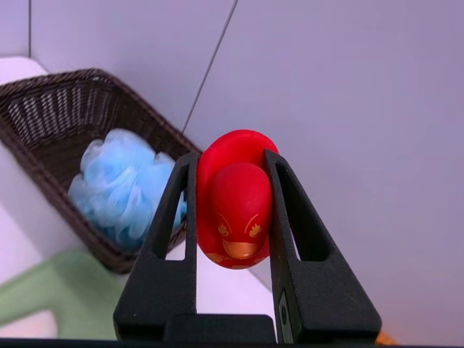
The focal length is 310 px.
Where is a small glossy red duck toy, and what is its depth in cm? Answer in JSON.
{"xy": [233, 185], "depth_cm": 9.0}
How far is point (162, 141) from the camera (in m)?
0.453
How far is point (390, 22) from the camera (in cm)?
24.4
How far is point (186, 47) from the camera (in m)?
0.385
